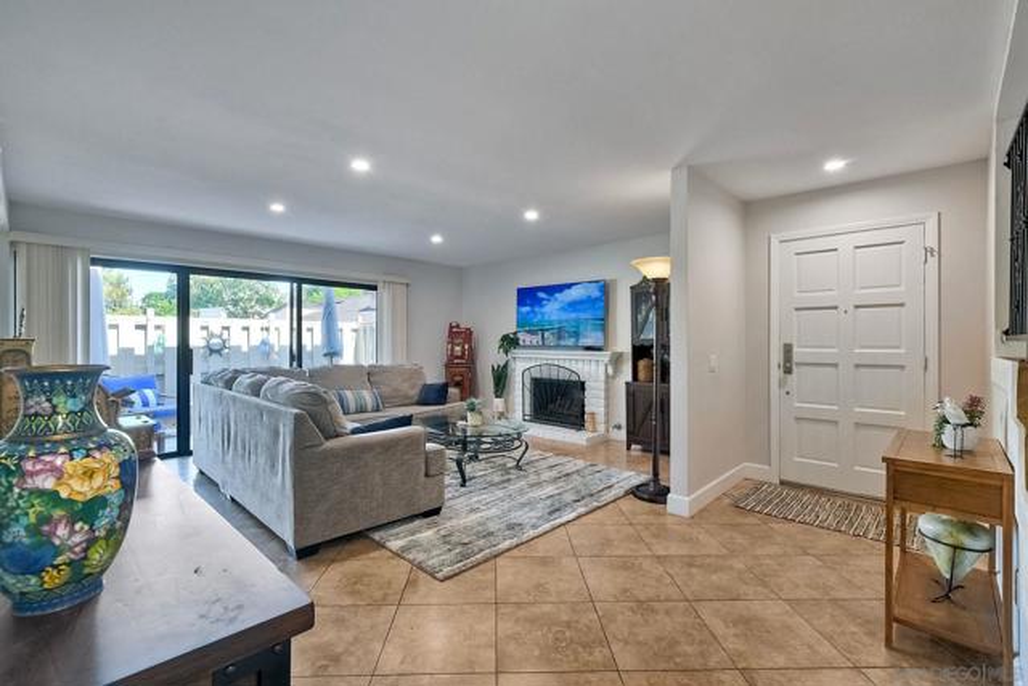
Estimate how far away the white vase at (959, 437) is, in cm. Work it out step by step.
Opposite edges: (940, 438), (979, 437)
Physical span: about 15.9 cm
Apparent span = sqrt((979 - 940)^2 + (438 - 437)^2) = 39 px
Focal length: about 460 px
Depth = focal length * physical span / apparent span = 460 * 15.9 / 39 = 187.5 cm
